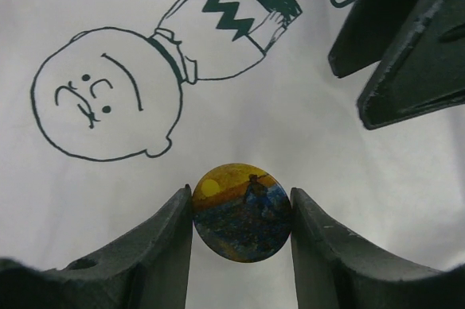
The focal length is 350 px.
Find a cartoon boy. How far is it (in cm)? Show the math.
Pixel: (107, 82)
Opposite edges: (41, 130), (301, 12)
Span in the image = sqrt((301 - 41)^2 + (130 - 12)^2) = 286 px
Physical span ≈ 17.6 cm
Depth = focal length * physical span / span in the image = 350 * 17.6 / 286 = 21.5 cm
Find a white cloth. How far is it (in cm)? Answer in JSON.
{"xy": [422, 181], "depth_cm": 21.8}
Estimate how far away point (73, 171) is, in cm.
19.8
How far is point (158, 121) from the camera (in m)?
0.213
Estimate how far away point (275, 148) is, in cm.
20.2
